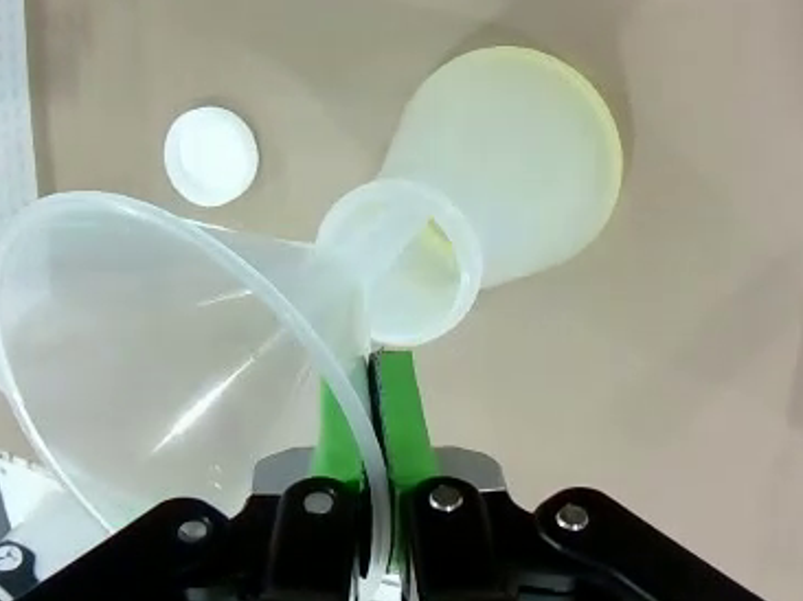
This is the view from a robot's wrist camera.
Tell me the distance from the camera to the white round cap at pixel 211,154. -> 0.423 meters
